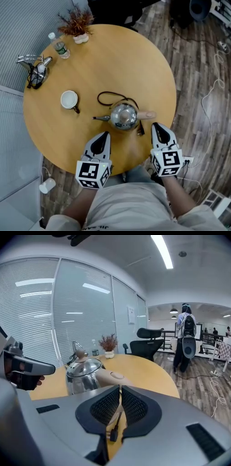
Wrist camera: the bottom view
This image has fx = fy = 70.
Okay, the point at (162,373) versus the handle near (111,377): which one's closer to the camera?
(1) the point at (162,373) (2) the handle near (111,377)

(2) the handle near (111,377)

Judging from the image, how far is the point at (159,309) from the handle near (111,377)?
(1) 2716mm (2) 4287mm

(2) 4287mm

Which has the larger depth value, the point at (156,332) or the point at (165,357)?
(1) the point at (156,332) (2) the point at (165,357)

(2) the point at (165,357)

